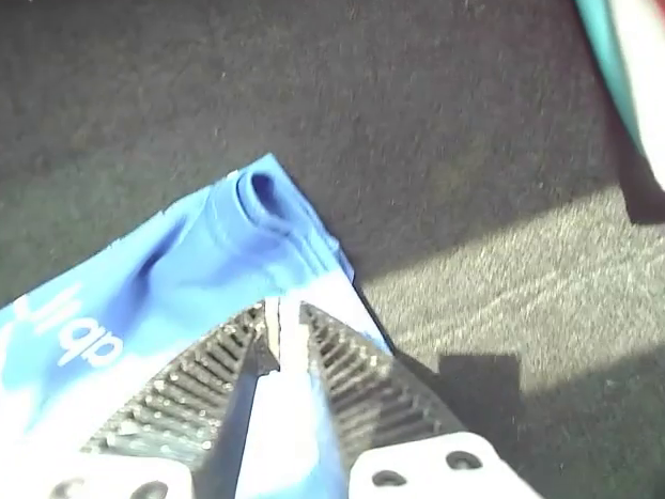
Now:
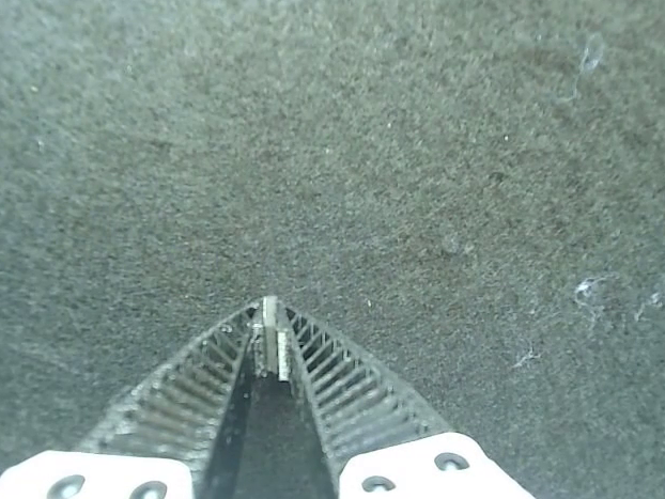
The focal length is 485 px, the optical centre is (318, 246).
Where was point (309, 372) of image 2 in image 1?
on the gripper
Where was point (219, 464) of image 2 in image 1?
on the gripper
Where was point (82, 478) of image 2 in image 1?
on the gripper
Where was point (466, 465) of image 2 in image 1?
on the gripper
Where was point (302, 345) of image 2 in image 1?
on the gripper
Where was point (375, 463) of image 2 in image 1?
on the gripper
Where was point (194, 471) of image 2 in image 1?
on the gripper
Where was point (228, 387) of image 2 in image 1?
on the gripper
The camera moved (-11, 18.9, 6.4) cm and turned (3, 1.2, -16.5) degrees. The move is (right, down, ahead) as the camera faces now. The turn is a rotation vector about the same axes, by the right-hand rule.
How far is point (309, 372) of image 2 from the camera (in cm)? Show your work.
Match in image 1: it moves with the camera, so can't triangulate
Depth by eye ≈ 10.5 cm
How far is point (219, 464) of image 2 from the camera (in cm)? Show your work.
Match in image 1: it moves with the camera, so can't triangulate
Depth by eye ≈ 8.9 cm
